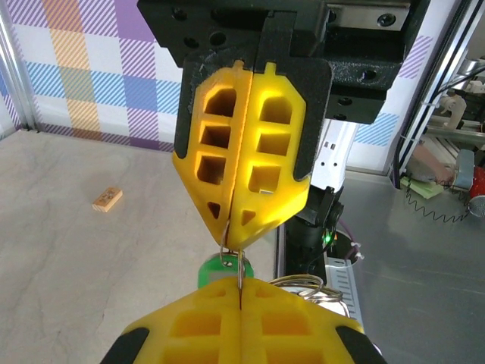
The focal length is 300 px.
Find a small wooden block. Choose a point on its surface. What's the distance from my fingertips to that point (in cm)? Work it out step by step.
Where the fingertips would meet: at (240, 295), depth ~ 9.3 cm
Small wooden block: at (114, 193), depth ~ 60.9 cm
Ahead = object depth - fingertip depth = 60.9 - 9.3 = 51.6 cm
Right of the fingertips ~ -25.5 cm
Down from the fingertips ~ -1.3 cm
Total distance = sqrt(ahead**2 + right**2 + down**2) = sqrt(51.6**2 + (-25.5)**2 + (-1.3)**2) = 57.6 cm
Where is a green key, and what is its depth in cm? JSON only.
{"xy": [213, 271], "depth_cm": 11.0}
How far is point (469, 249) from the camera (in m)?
0.596
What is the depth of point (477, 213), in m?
0.684
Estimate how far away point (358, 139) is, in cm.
77.5
